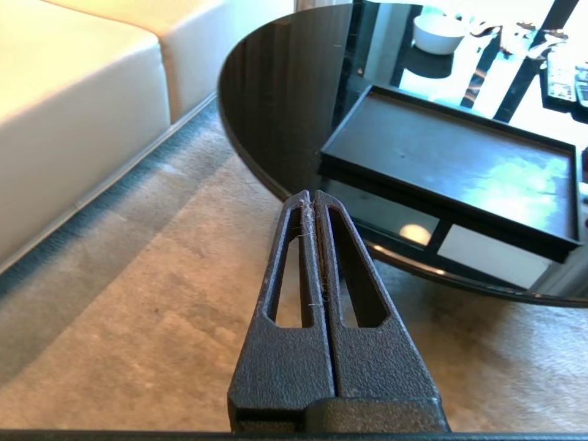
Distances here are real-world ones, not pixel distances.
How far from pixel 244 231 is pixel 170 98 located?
42.4cm

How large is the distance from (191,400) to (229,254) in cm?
36.9

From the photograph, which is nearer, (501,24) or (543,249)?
(543,249)

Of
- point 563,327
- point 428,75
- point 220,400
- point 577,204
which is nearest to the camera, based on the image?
point 577,204

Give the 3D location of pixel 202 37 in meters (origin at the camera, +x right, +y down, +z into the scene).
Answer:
(-0.254, -0.506, 1.096)

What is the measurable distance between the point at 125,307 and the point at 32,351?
0.646 feet

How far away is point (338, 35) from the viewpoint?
3.053 ft

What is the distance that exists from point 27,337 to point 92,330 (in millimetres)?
132

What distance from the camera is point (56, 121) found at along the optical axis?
75.0cm

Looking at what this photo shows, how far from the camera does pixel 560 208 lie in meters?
0.56

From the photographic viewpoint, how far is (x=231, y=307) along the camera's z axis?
90.9 centimetres

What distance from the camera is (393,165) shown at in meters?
0.60

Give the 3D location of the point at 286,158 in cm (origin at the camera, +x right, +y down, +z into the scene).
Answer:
(-1.1, -9.2, 59.4)

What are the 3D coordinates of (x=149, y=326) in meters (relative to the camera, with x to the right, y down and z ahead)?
(-0.316, 0.233, 0.855)

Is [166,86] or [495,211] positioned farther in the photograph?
[166,86]

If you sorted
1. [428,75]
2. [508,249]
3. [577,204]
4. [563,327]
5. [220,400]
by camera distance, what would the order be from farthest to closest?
[563,327]
[428,75]
[220,400]
[577,204]
[508,249]

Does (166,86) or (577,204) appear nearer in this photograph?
(577,204)

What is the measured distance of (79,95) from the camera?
78.1 centimetres

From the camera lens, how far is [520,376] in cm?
85.4

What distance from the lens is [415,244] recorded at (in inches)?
19.54

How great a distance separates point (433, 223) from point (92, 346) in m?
0.71

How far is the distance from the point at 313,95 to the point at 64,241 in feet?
2.42

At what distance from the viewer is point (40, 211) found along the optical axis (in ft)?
2.63
